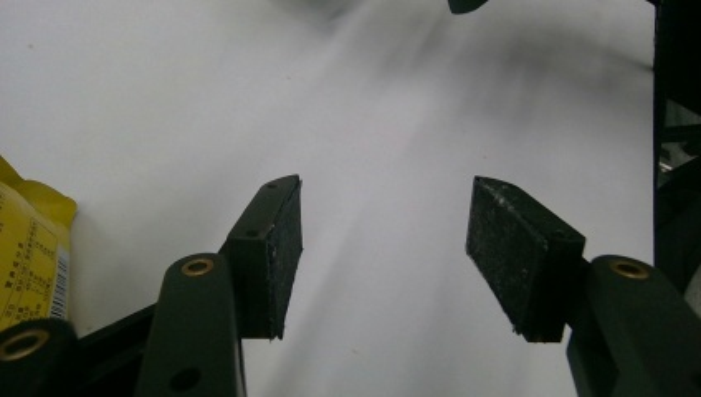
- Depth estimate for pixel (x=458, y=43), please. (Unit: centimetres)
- 28.1 cm
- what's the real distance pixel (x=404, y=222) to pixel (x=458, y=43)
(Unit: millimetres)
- 166 mm
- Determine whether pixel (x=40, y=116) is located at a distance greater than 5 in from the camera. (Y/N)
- Y
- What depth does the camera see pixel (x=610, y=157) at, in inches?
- 10.2 in
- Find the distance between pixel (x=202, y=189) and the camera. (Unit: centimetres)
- 18.5 cm
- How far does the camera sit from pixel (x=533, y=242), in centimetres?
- 7.4 cm
